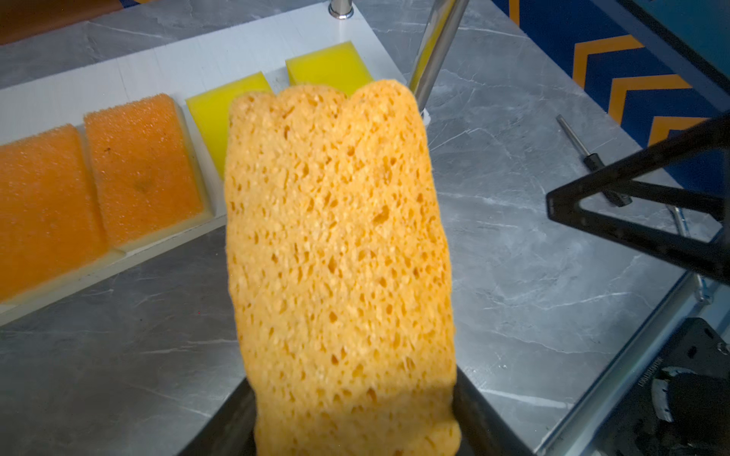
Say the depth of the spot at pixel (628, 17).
Approximately 377 millimetres

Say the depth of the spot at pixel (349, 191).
Approximately 77 millimetres

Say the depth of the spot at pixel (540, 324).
Approximately 284 millimetres

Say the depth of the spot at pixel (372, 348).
Approximately 74 millimetres

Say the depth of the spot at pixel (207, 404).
Approximately 231 millimetres

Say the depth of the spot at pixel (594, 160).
Approximately 346 millimetres

